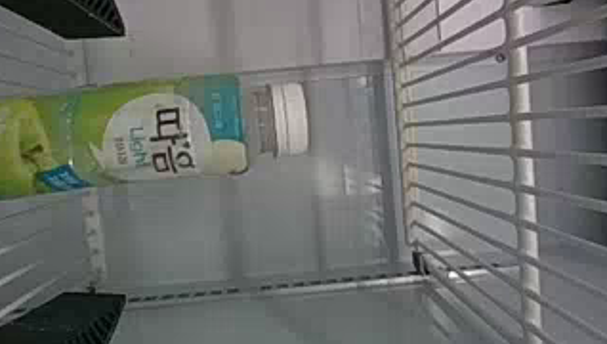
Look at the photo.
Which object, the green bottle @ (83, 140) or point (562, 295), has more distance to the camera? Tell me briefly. Of the green bottle @ (83, 140) and point (562, 295), the more remote from the camera is point (562, 295).
